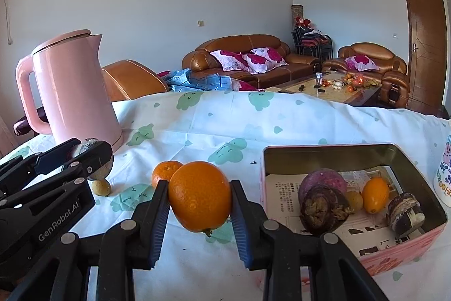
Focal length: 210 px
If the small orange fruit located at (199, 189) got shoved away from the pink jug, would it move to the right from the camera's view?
yes
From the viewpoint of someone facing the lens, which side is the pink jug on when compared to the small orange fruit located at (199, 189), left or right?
right
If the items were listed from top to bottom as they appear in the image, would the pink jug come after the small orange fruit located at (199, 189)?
no
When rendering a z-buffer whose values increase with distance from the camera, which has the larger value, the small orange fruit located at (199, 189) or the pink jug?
the pink jug
